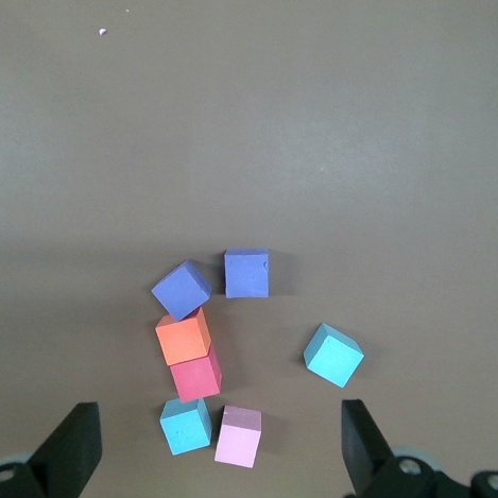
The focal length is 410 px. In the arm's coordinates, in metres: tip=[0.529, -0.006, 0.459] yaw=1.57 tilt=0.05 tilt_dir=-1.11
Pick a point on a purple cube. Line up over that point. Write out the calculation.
Purple cube: pixel (247, 265)
Going straight down, the gripper lands at: (251, 259)
Offset right in the image: about -0.005 m
Offset up in the image: about -0.009 m
Image right, in the arm's axes = (cos(yaw), sin(yaw)) = (cos(1.57), sin(1.57)) = (0.001, 1.000)
Image up, in the arm's axes = (-sin(yaw), cos(yaw)) = (-1.000, 0.001)
Move = offset right * image right + offset up * image up = -0.005 * (0.001, 1.000) + (-0.009) * (-1.000, 0.001) = (0.009, -0.005) m
Goal = tip + move = (0.529, -0.006) + (0.009, -0.005) = (0.538, -0.011) m
Length of the move = sqrt(0.009^2 + (-0.005)^2) = 0.010 m
Lined up already (within 0.02 m)? 0.010 < 0.02, so yes
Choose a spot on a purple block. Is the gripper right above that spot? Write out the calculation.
Purple block: pixel (184, 289)
Going straight down, the gripper lands at: (251, 259)
Offset right in the image: about -0.093 m
Offset up in the image: about -0.040 m
Image right, in the arm's axes = (cos(yaw), sin(yaw)) = (cos(1.57), sin(1.57)) = (0.001, 1.000)
Image up, in the arm's axes = (-sin(yaw), cos(yaw)) = (-1.000, 0.001)
Move = offset right * image right + offset up * image up = -0.093 * (0.001, 1.000) + (-0.040) * (-1.000, 0.001) = (0.040, -0.093) m
Goal = tip + move = (0.529, -0.006) + (0.040, -0.093) = (0.569, -0.099) m
Length of the move = sqrt(0.040^2 + (-0.093)^2) = 0.101 m
Lined up (within 0.02 m)? 0.101 >= 0.02, so no
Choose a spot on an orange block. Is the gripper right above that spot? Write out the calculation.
Orange block: pixel (184, 339)
Going straight down, the gripper lands at: (251, 259)
Offset right in the image: about -0.097 m
Offset up in the image: about -0.114 m
Image right, in the arm's axes = (cos(yaw), sin(yaw)) = (cos(1.57), sin(1.57)) = (0.001, 1.000)
Image up, in the arm's axes = (-sin(yaw), cos(yaw)) = (-1.000, 0.001)
Move = offset right * image right + offset up * image up = -0.097 * (0.001, 1.000) + (-0.114) * (-1.000, 0.001) = (0.114, -0.097) m
Goal = tip + move = (0.529, -0.006) + (0.114, -0.097) = (0.643, -0.103) m
Length of the move = sqrt(0.114^2 + (-0.097)^2) = 0.150 m
Lined up (within 0.02 m)? 0.150 >= 0.02, so no
